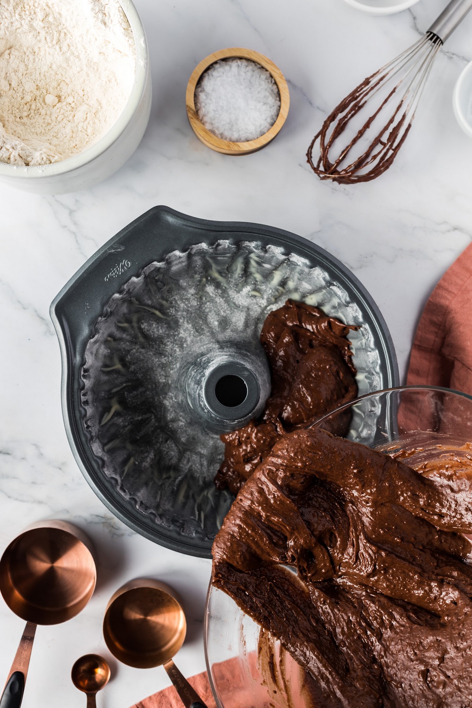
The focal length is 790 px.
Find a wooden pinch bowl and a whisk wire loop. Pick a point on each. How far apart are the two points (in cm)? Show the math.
Wooden pinch bowl: at (215, 139), depth ≈ 60.1 cm
Whisk wire loop: at (393, 125), depth ≈ 64.6 cm
Difference across the image ≈ 14.6 cm
Depth difference = 64.6 - 60.1 = 4.5 cm
Distance = √(difference across the image² + depth difference²) = √(14.6² + 4.5²) = 15.3 cm
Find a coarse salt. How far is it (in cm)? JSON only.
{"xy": [237, 100], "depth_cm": 60.5}
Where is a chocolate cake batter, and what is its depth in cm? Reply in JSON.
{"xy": [293, 385], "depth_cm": 59.6}
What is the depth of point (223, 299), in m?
0.623
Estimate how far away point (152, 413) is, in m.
0.632
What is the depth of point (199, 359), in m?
0.631
